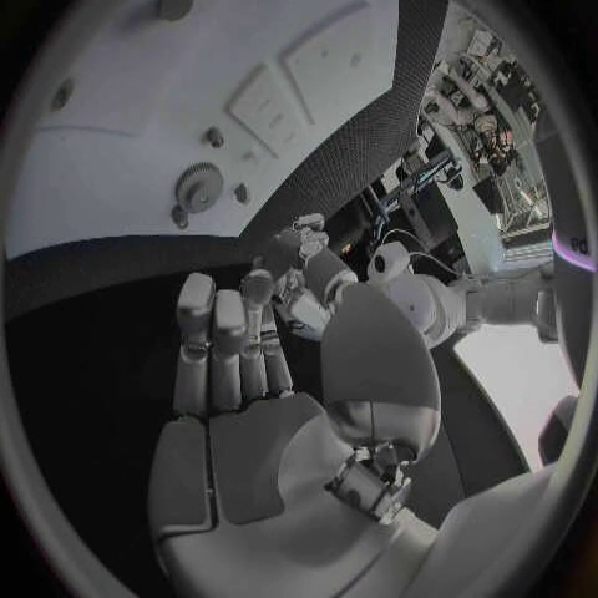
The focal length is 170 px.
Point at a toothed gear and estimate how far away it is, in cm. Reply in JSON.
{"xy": [199, 186], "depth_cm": 15.9}
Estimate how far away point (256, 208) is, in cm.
30.7
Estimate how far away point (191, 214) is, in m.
0.204
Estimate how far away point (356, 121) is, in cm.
22.4
